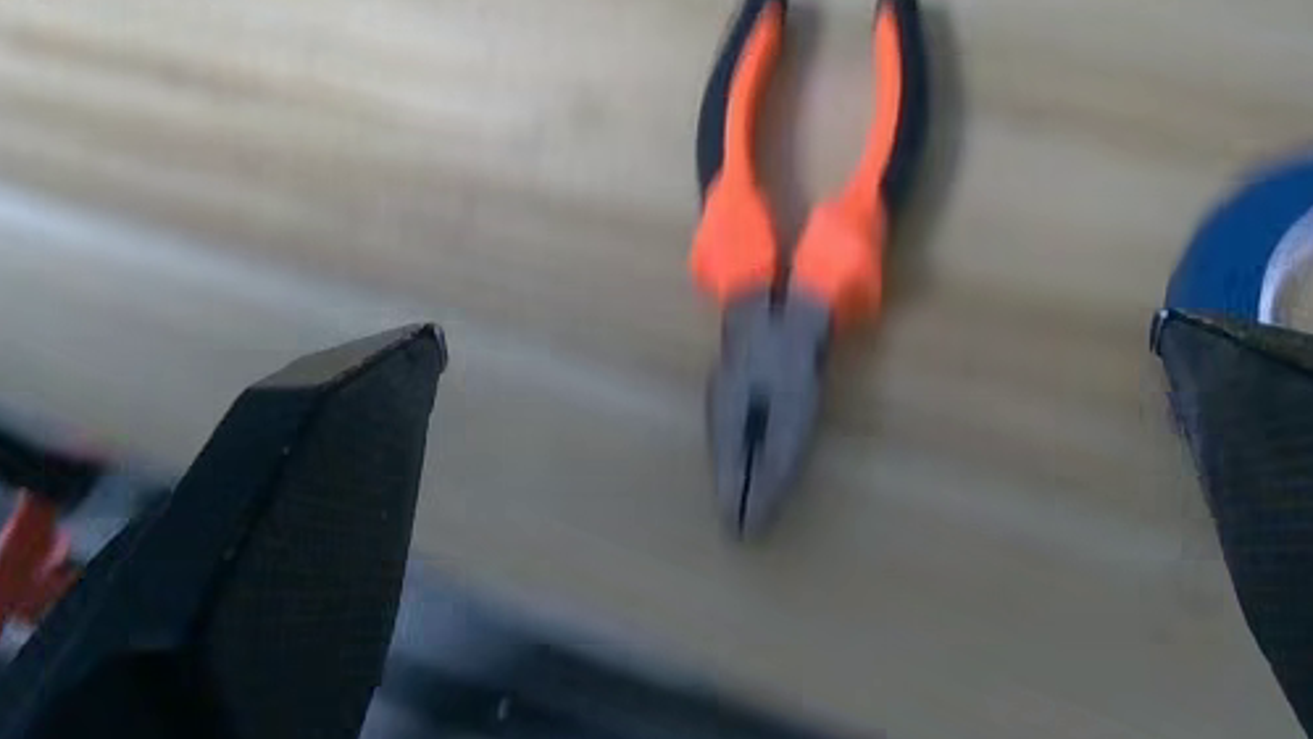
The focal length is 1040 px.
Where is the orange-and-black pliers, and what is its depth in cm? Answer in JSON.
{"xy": [809, 293], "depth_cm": 21.5}
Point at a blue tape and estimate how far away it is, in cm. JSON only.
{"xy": [1224, 266], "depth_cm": 21.9}
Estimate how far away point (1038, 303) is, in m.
0.23
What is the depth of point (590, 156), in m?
0.26
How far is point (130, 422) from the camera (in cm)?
23.7
